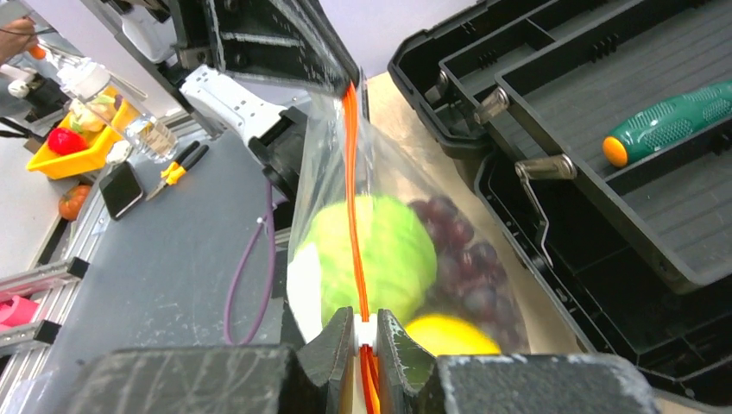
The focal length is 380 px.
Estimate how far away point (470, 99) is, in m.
0.306
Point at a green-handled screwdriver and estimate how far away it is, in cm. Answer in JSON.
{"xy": [690, 111], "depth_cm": 17.8}
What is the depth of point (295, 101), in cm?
66.9
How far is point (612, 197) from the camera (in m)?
0.172
